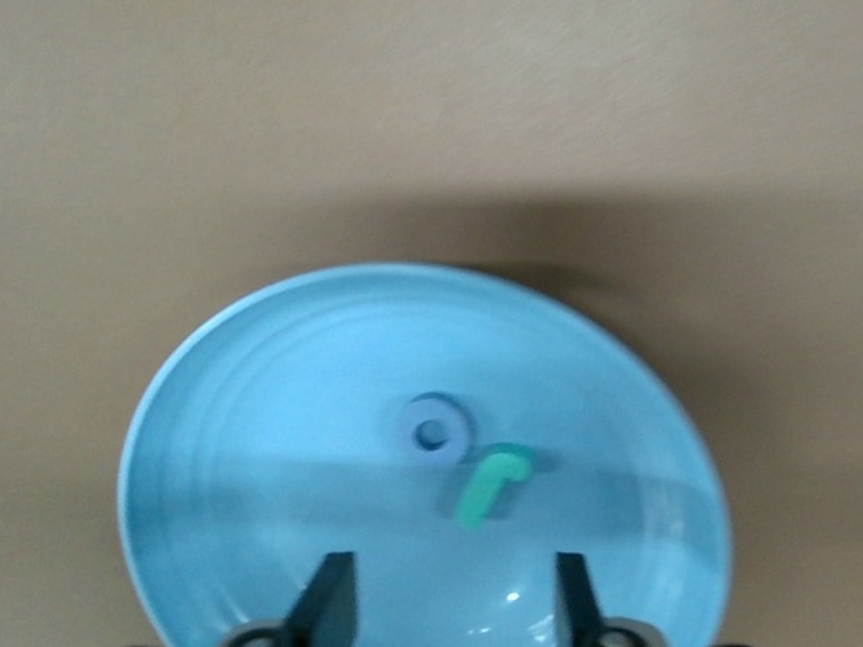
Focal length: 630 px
How much do I need to move up or down, in my own frame, to center the gripper on the blue plate at (214, 439)? Answer in a sentence.
Answer: Looking through the wrist camera, the vertical separation between the gripper's forward line and the blue plate at (214, 439) is 0.027 meters up.
How much approach distance remains between the fingertips and the blue plate at (214, 439)? Answer in a sentence.
Answer: Along the tool axis, the blue plate at (214, 439) sits beyond the tool tip by 0.047 meters.
